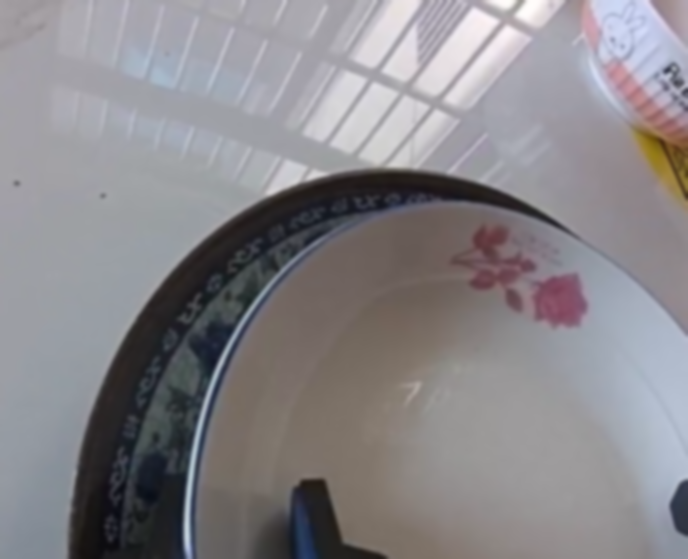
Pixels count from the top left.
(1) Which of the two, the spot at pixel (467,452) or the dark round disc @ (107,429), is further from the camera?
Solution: the spot at pixel (467,452)
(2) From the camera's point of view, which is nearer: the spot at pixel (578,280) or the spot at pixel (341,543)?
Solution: the spot at pixel (341,543)
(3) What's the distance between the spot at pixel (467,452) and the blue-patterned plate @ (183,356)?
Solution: approx. 77 millimeters
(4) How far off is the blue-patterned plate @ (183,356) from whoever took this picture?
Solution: approx. 128 millimeters
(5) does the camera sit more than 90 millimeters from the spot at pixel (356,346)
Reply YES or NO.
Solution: YES
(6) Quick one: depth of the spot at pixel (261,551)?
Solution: approx. 110 millimeters
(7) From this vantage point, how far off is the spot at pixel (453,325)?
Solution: approx. 166 millimeters
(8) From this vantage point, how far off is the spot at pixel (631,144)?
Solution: approx. 302 millimeters
